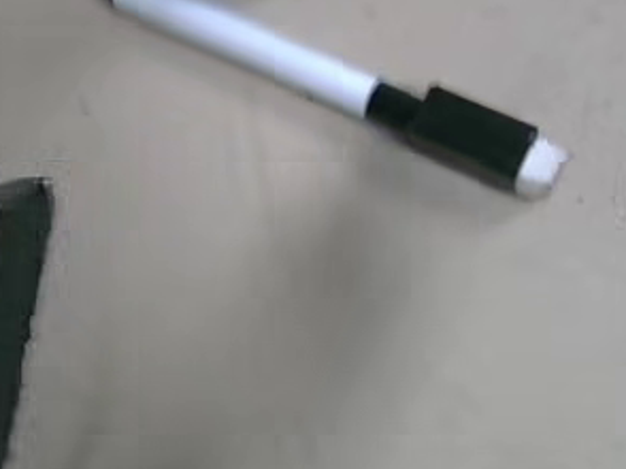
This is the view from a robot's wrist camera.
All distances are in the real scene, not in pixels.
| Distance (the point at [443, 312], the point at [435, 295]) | 0.4 centimetres |
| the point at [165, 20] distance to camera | 18.9 centimetres |
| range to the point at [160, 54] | 19.1 centimetres |
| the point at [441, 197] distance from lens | 17.6 centimetres |
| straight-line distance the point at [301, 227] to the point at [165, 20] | 5.9 centimetres |
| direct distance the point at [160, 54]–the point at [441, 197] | 7.2 centimetres |
